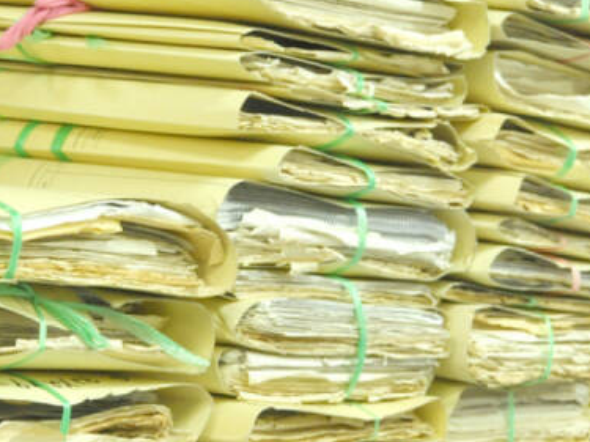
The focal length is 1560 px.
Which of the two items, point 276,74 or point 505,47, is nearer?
point 276,74

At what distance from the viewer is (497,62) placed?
2.39 meters

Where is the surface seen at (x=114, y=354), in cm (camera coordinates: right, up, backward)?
(-20, -15, -173)

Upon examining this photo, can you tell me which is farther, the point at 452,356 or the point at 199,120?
the point at 452,356

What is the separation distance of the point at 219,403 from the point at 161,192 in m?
0.28

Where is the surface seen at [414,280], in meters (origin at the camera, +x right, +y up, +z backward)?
(0.17, -0.09, -2.26)

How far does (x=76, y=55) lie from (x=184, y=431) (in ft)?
1.68

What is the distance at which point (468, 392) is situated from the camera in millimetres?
2421

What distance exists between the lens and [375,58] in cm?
210

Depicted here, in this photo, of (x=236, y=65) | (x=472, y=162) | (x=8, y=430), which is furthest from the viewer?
(x=472, y=162)

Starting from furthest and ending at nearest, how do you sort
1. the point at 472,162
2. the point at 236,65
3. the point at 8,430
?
the point at 472,162, the point at 236,65, the point at 8,430

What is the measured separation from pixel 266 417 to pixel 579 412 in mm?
824

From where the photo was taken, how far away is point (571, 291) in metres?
2.57

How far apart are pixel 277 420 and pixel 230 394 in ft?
0.26

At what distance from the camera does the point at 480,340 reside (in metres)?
2.35

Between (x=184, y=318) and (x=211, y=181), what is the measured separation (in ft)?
0.58

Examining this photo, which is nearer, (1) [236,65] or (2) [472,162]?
(1) [236,65]

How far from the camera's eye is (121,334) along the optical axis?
1.78m

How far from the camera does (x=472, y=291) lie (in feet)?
7.94

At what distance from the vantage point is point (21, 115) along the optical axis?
2080mm

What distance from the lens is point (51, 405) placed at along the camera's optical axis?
1662 millimetres

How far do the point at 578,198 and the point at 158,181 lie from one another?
2.78 ft

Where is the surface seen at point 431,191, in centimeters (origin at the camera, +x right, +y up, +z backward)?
(19, 4, -222)
